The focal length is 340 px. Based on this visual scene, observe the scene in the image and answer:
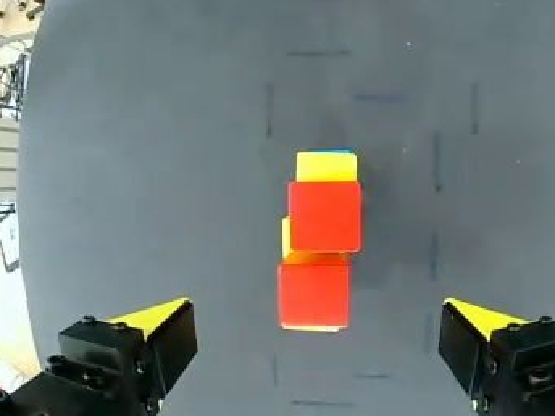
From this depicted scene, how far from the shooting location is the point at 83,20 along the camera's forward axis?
0.303 metres

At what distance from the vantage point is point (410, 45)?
0.234 metres

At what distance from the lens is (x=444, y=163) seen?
23.6 cm

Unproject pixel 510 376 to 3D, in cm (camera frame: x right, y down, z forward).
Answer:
(5.0, 4.0, 5.7)

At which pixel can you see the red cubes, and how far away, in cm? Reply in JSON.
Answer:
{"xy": [323, 215], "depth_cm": 14.2}

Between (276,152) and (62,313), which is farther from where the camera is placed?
(62,313)

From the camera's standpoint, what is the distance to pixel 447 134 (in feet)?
0.767

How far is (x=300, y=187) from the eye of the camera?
14.3cm

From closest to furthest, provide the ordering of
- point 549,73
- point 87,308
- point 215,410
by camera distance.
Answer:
1. point 549,73
2. point 215,410
3. point 87,308

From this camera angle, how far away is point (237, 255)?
0.278 meters

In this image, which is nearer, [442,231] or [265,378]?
[442,231]

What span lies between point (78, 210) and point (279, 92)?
0.239 meters

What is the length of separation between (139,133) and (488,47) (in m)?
0.313

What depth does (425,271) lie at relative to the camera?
24.6 cm

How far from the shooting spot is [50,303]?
342 millimetres

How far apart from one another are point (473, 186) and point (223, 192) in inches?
7.86

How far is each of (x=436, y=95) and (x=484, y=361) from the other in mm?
219

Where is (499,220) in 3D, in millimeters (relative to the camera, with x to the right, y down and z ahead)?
(174, 12, 229)
